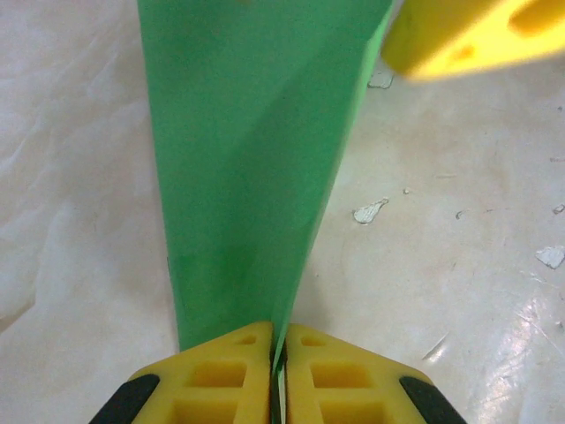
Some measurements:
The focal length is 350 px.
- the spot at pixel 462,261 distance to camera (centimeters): 10.2
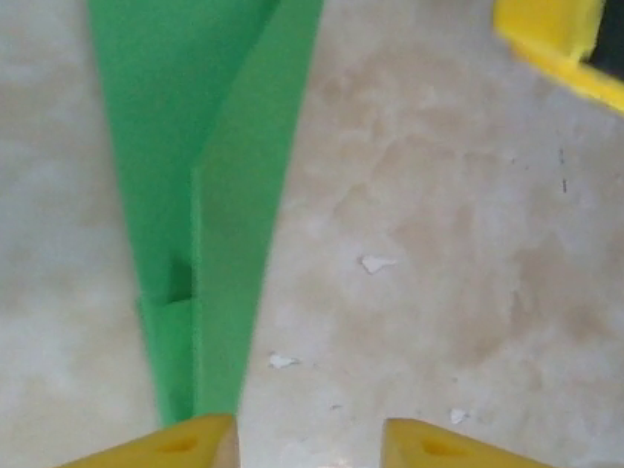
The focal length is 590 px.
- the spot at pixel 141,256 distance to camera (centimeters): 18.3
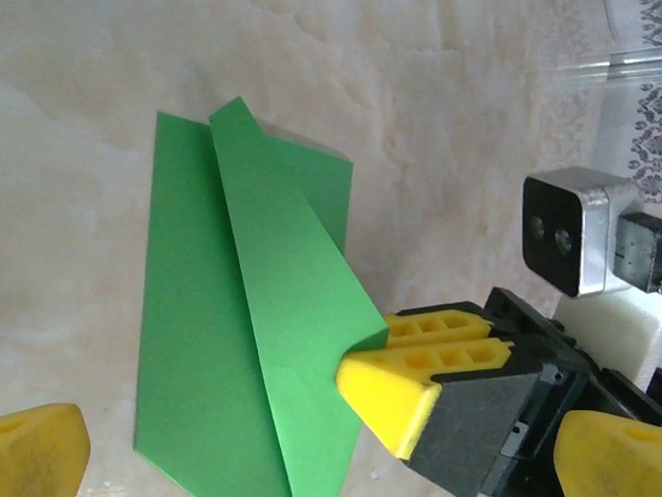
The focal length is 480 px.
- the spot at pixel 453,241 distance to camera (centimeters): 31.5
